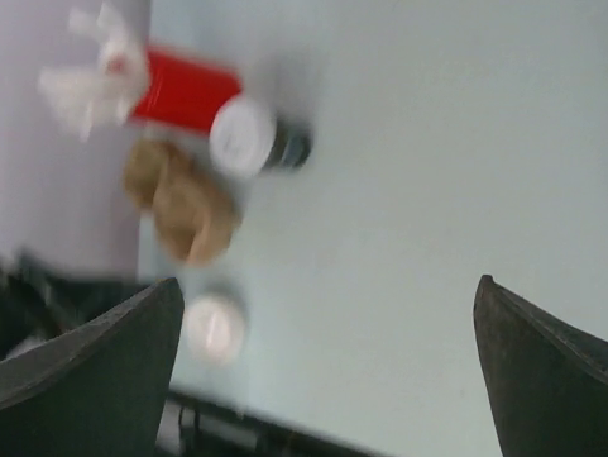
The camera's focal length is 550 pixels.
What depth would a depth sensor at the camera report for the point at (274, 20)? Answer in a sentence.
I'd say 29.3 inches.
how far is the point at (123, 158) from the point at (556, 85) in real life
Answer in a sentence.
My estimate is 29.3 inches.
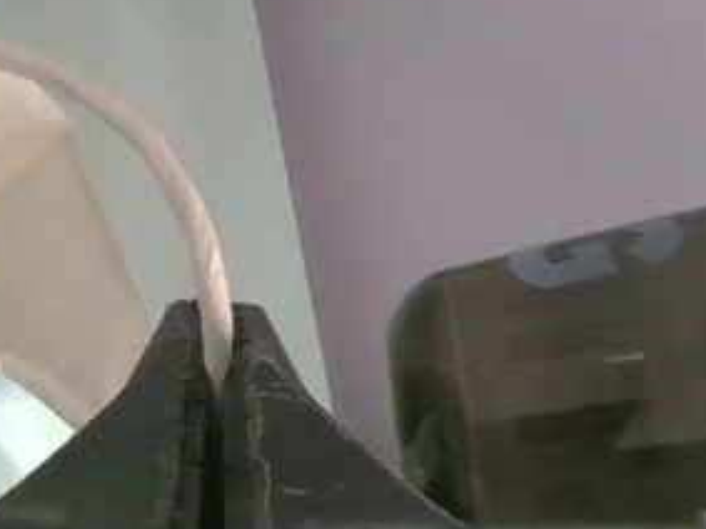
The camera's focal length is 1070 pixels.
What depth would a depth sensor at the camera report for the point at (158, 515)? Answer in a sentence.
I'd say 3.1 inches.
how far is the point at (133, 407) from the point at (607, 41) in real life
Answer in a sentence.
My estimate is 30.2 inches.
